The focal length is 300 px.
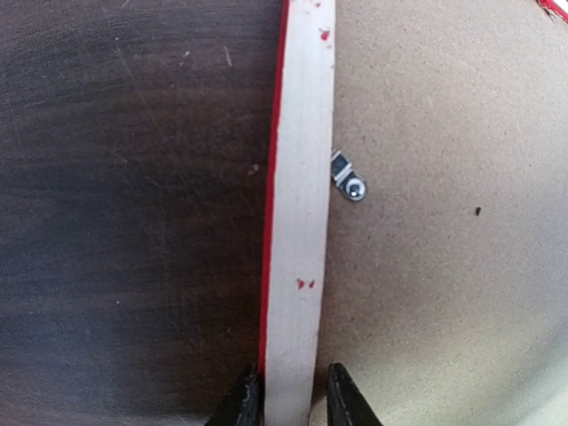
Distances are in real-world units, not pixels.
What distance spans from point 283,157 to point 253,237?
0.031m

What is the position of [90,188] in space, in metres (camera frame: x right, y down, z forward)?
(-0.069, -0.012, 0.087)

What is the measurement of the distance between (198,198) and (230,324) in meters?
0.044

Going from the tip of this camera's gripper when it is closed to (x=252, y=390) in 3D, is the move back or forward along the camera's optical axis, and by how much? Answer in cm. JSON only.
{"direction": "back", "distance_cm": 1.7}

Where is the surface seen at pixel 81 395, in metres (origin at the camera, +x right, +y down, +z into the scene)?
(-0.086, 0.071, 0.087)

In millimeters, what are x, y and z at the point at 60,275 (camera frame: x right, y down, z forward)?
(-84, 19, 85)

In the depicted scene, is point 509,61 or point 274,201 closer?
point 274,201

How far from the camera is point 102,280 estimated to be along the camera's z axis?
0.089m

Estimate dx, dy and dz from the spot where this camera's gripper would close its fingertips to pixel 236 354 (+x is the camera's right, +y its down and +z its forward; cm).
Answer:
(-2.1, -0.6, 0.6)

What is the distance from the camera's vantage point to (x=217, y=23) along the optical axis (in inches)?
3.63

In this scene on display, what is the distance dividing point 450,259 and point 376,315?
0.117 feet

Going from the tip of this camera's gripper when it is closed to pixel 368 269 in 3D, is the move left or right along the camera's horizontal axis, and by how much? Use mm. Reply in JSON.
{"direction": "right", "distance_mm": 24}

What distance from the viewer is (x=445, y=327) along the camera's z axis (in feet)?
0.336

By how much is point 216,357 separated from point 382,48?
0.411 feet

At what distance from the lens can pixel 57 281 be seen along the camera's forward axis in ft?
0.279

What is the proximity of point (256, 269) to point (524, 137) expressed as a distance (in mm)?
134

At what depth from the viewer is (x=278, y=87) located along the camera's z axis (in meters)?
0.088

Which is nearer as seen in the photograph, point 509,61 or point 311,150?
point 311,150

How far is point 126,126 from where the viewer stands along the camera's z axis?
8.8 cm

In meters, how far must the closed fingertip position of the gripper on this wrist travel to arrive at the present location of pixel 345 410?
0.032

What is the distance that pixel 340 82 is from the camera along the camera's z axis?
0.088m

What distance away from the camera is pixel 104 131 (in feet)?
0.285

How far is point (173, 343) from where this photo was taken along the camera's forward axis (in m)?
0.094

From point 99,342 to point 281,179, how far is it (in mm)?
89

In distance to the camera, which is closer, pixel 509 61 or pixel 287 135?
pixel 287 135
